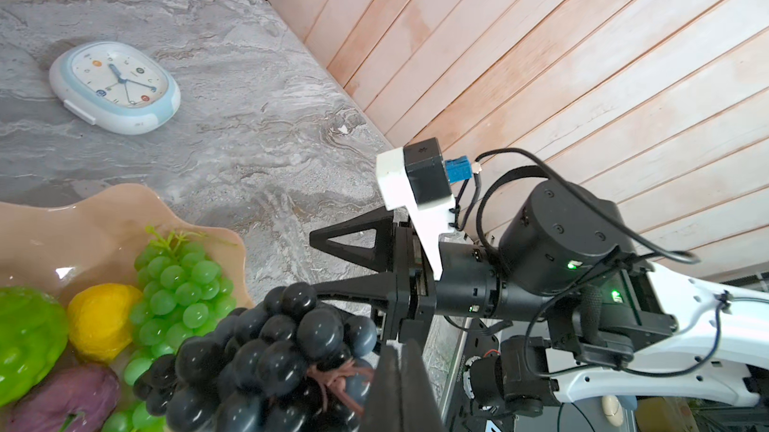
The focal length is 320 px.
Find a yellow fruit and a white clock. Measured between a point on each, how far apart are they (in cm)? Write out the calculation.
Yellow fruit: at (100, 337), depth: about 24.7 cm
White clock: at (112, 86), depth: about 34.4 cm
Difference across the image: about 22.2 cm
Depth difference = 34.4 - 24.7 = 9.7 cm
Total distance = sqrt(difference across the image^2 + depth difference^2) = sqrt(22.2^2 + 9.7^2) = 24.2 cm
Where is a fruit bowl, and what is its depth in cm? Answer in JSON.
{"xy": [59, 250], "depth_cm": 26.5}
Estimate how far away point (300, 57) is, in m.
0.61
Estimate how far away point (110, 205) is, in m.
0.28
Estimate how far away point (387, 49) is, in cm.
65.4
